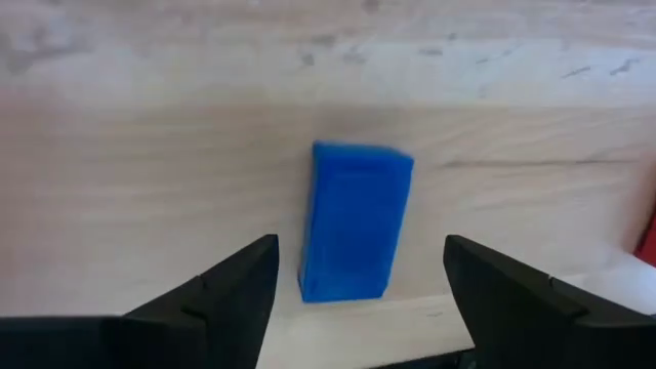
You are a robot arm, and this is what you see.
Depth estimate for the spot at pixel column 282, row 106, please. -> 113 millimetres
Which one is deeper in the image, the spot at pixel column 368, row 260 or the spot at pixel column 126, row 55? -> The spot at pixel column 368, row 260
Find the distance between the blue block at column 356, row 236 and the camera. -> 126 millimetres
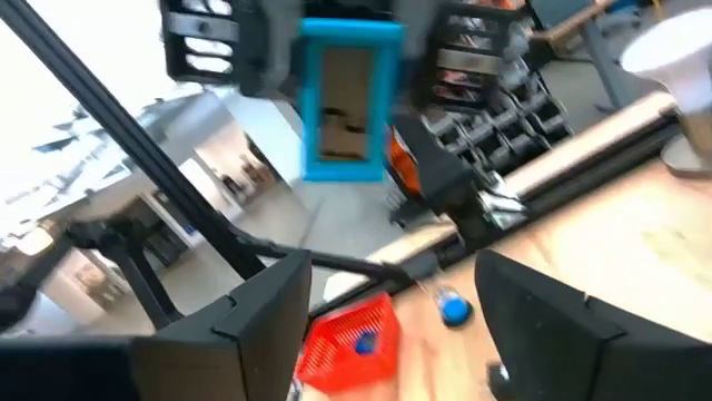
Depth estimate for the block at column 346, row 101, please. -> 147 millimetres
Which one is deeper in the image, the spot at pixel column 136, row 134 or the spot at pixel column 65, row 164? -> The spot at pixel column 65, row 164
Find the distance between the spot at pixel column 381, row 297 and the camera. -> 541 millimetres
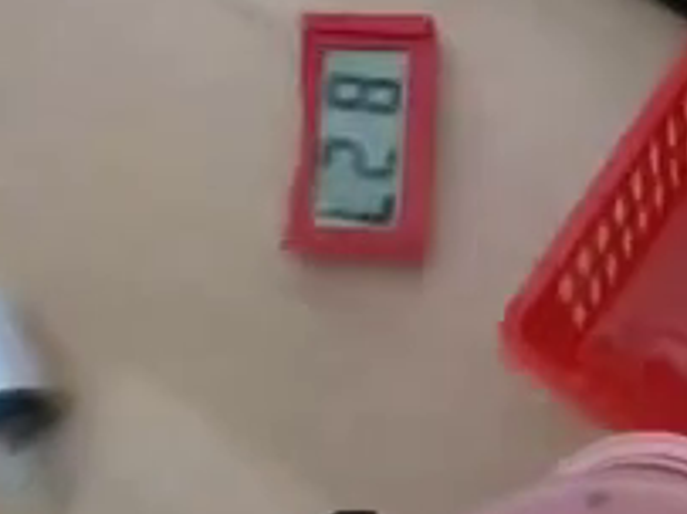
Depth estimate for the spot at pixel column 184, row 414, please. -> 290 millimetres
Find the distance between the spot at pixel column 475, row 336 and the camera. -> 280 millimetres
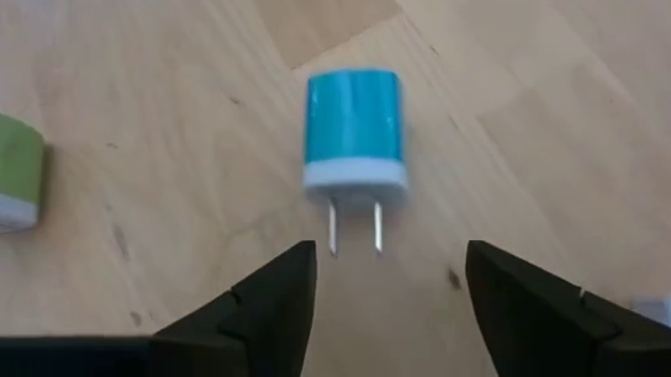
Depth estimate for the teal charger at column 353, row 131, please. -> 107 millimetres
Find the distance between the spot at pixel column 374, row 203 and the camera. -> 126 millimetres
